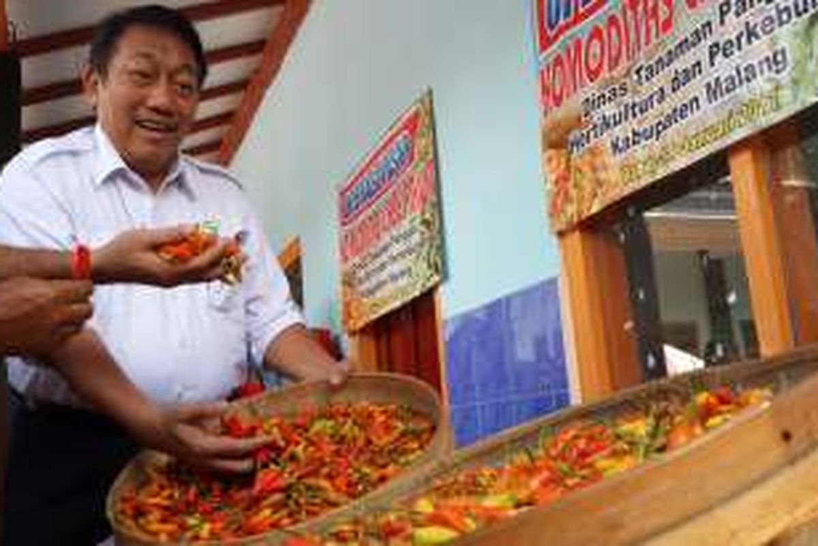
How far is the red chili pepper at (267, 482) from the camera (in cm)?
161.3
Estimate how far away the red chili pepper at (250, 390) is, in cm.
204.1
